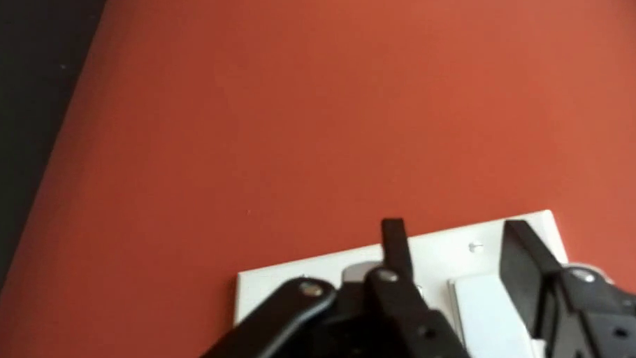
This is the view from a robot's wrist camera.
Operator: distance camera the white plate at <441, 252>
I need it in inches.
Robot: 9.9 inches
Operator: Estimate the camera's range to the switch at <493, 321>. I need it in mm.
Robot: 224 millimeters
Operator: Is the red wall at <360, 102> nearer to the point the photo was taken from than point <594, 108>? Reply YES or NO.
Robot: NO
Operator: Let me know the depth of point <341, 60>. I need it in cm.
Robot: 34.5 centimeters
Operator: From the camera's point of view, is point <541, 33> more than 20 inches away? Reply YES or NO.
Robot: NO
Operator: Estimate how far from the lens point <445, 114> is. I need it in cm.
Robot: 29.3 centimeters
